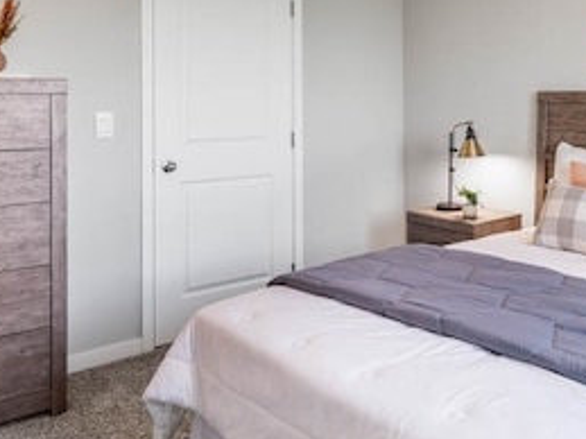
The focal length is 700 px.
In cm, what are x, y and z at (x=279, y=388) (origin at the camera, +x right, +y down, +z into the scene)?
(-2, 44, 195)

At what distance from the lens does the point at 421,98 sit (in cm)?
454

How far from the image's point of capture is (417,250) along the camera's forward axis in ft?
9.60

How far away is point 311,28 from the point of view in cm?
429

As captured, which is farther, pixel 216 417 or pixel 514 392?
pixel 216 417

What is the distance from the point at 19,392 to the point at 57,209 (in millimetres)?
747

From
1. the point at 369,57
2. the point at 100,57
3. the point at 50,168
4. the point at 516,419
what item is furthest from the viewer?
the point at 369,57

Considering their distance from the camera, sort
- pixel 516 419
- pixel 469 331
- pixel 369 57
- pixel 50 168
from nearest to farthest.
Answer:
pixel 516 419
pixel 469 331
pixel 50 168
pixel 369 57

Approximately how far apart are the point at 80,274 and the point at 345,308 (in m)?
1.87

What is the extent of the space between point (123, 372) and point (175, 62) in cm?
159

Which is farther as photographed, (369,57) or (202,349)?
(369,57)

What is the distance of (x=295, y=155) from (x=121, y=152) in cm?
103

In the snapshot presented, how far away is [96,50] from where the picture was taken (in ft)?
12.0

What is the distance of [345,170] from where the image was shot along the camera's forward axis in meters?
4.55

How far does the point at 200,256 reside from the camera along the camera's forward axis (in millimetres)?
4101

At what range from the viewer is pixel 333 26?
437 cm

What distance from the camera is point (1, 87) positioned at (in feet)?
9.84

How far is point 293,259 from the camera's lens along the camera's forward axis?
4423 millimetres

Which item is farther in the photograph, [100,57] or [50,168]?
[100,57]

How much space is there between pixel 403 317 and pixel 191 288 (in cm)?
217

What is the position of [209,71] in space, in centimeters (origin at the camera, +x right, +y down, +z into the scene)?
(-44, -82, 398)

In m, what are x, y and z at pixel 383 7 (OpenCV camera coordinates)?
(0.60, -1.40, 4.55)

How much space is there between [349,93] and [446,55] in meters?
0.67
